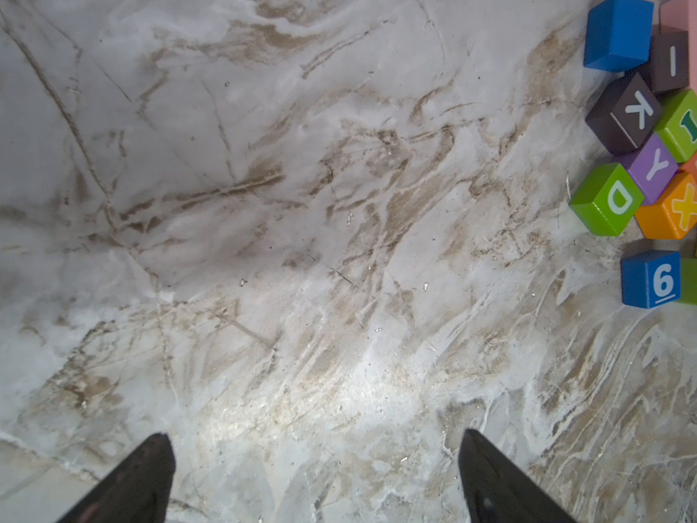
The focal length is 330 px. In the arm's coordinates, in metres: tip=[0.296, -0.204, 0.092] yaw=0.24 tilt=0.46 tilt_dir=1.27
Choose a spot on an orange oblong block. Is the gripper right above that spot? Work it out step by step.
Orange oblong block: at (670, 218)
Going straight down, the gripper lands at: (280, 355)
Error right in the picture ≈ 0.235 m
Error up in the picture ≈ 0.067 m
Picture right, in the arm's axes = (cos(yaw), sin(yaw)) = (cos(0.24), sin(0.24)) = (0.971, 0.238)
Picture up, in the arm's axes = (-sin(yaw), cos(yaw)) = (-0.238, 0.971)
Move = error right × picture right + error up × picture up = 0.235 × (0.971, 0.238) + 0.067 × (-0.238, 0.971) = (0.212, 0.121) m
Target = tip + move = (0.296, -0.204) + (0.212, 0.121) = (0.508, -0.083) m
Distance to move = √(0.212² + 0.121²) = 0.244 m
Lined up (within 0.02 m)? 0.244 ≥ 0.02, so no
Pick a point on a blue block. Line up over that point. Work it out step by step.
Blue block: at (618, 35)
Going straight down, the gripper lands at: (280, 355)
Error right in the picture ≈ 0.185 m
Error up in the picture ≈ 0.161 m
Picture right, in the arm's axes = (cos(yaw), sin(yaw)) = (cos(0.24), sin(0.24)) = (0.971, 0.238)
Picture up, in the arm's axes = (-sin(yaw), cos(yaw)) = (-0.238, 0.971)
Move = error right × picture right + error up × picture up = 0.185 × (0.971, 0.238) + 0.161 × (-0.238, 0.971) = (0.141, 0.200) m
Target = tip + move = (0.296, -0.204) + (0.141, 0.200) = (0.437, -0.004) m
Distance to move = √(0.141² + 0.200²) = 0.245 m
Lined up before the move (within 0.02 m)? 0.245 ≥ 0.02, so no
